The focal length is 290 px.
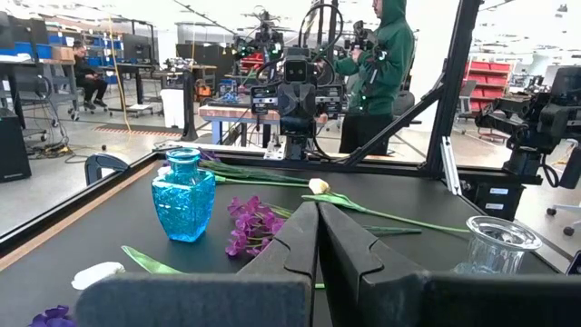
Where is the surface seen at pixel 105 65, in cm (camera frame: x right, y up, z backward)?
(-294.0, 157.5, -458.4)

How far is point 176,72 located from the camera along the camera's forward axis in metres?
4.445

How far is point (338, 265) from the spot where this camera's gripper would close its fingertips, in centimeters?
3.4

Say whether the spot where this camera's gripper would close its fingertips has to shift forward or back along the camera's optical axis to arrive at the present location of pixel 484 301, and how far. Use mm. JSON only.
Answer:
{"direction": "back", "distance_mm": 74}

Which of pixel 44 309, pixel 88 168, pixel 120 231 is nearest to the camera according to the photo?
pixel 44 309

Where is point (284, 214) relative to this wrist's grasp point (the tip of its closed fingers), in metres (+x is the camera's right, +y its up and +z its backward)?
(-0.024, -0.067, -0.407)

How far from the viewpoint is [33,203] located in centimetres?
227.8

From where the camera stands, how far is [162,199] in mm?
389

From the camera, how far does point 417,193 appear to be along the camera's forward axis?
2.159 ft

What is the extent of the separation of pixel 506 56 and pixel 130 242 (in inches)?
215.20

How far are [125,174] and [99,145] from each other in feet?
12.032

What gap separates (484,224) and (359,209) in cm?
30.8

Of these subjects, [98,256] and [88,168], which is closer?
[98,256]

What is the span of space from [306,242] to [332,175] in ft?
2.172

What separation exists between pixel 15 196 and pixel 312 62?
115.56 inches

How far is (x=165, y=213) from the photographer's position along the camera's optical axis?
39.9 cm

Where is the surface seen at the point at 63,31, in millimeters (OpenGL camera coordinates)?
(-3257, 1910, -4128)

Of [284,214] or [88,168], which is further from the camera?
[88,168]

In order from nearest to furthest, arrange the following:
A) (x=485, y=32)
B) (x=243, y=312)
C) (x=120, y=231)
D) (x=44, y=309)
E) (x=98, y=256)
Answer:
(x=243, y=312) < (x=44, y=309) < (x=98, y=256) < (x=120, y=231) < (x=485, y=32)

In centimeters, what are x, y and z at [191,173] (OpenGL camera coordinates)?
(-13.9, -1.0, -40.1)

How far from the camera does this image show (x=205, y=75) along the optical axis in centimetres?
445.7

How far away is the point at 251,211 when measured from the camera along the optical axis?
474 mm

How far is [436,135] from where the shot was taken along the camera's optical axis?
740mm

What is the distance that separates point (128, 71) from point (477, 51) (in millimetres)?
5367

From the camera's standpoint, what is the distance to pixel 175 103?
449.1 cm

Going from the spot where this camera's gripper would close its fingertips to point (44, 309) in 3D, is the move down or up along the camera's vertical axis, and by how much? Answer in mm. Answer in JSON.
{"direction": "down", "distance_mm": 129}
